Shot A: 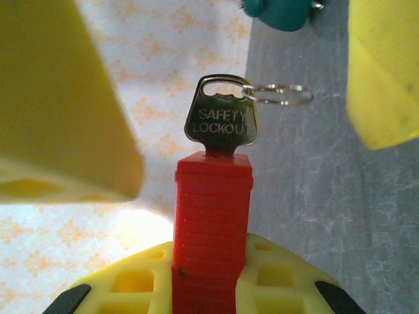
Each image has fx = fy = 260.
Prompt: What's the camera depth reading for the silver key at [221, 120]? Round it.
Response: 8 centimeters

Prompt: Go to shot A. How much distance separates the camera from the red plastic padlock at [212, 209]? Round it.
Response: 7 centimeters

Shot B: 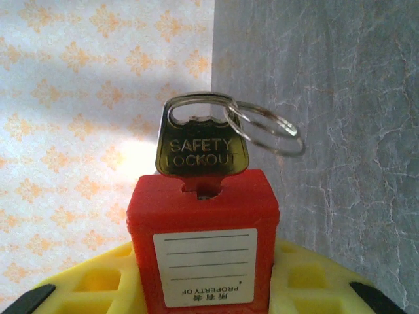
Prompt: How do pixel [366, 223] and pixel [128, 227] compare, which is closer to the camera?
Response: pixel [128, 227]

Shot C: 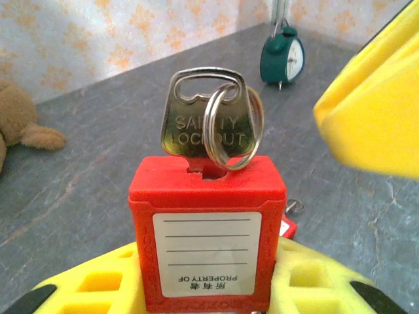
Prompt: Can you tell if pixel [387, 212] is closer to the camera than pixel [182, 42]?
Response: yep

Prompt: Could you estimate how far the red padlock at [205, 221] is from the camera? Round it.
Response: 6 centimeters

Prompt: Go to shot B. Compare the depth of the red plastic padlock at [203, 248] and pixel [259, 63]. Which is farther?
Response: pixel [259, 63]

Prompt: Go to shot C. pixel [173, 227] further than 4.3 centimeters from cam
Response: yep

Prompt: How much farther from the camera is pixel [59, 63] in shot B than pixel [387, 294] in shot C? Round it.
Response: 27 centimeters

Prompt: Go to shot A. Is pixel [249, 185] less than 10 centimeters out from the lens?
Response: yep

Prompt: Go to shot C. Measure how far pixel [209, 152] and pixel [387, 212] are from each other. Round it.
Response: 32 centimeters

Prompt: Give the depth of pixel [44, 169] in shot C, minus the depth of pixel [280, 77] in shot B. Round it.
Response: 12 centimeters

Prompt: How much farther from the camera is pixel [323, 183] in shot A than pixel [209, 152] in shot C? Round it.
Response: 21 centimeters

